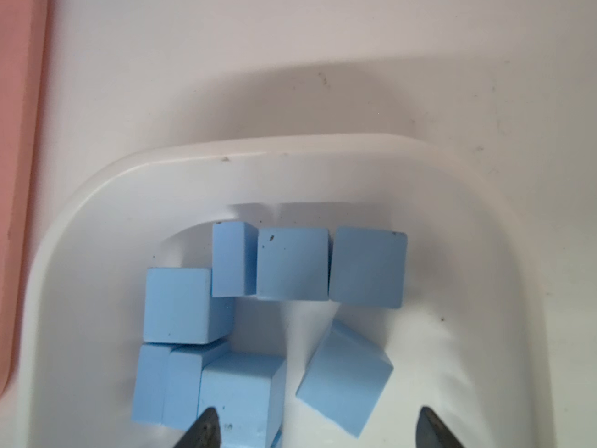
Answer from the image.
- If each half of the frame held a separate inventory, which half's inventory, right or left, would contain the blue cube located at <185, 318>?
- Left
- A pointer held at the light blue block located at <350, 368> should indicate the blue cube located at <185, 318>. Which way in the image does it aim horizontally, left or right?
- Left
